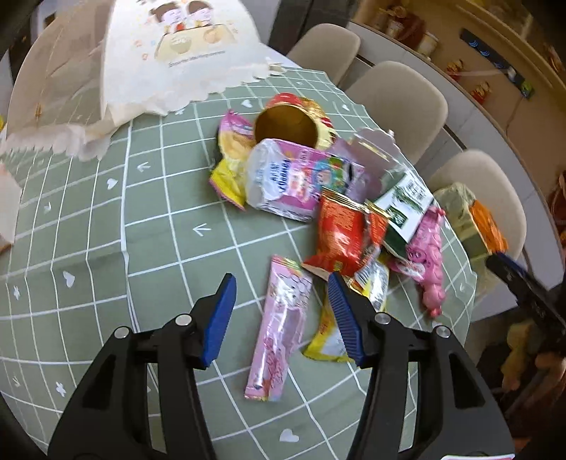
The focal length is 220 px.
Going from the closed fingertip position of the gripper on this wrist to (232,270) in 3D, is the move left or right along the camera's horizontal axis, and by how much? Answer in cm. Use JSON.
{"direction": "left", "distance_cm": 3.9}

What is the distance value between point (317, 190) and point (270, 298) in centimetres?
10.7

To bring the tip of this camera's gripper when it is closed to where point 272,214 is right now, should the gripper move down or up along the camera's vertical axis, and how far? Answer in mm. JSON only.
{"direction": "up", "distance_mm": 45}

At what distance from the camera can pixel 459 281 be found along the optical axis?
0.768 ft

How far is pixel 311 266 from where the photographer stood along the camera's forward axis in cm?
17.8

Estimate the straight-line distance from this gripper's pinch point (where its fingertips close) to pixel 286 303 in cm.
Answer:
4.0

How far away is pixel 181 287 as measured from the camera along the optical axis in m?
0.153

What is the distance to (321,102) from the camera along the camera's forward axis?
1.166 feet

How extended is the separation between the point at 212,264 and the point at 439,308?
0.809 ft

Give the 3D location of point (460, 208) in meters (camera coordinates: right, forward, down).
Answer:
(0.313, 0.280, -0.031)

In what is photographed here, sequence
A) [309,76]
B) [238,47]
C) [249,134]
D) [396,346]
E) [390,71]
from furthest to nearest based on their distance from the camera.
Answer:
1. [390,71]
2. [309,76]
3. [238,47]
4. [249,134]
5. [396,346]

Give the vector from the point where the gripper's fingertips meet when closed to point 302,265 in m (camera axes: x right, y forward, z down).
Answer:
(0.019, 0.053, -0.001)

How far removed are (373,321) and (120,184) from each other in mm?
239

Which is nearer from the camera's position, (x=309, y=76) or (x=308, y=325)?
(x=308, y=325)

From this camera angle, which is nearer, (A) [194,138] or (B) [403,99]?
(A) [194,138]

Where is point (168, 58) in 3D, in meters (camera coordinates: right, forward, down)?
(-0.161, 0.210, -0.240)

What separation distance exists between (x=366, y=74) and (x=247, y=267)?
3.125 ft

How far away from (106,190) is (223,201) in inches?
5.09

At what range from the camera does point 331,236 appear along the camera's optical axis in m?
0.172

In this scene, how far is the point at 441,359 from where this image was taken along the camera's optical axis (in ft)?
0.152

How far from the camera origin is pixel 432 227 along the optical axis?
22.0 cm

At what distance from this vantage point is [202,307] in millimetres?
84

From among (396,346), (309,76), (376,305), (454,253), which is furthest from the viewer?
(309,76)

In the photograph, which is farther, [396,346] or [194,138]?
[194,138]

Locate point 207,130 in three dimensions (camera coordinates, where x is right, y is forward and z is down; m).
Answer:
(-0.091, 0.243, -0.120)

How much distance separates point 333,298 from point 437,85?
3.438ft

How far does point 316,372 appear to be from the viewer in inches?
5.70
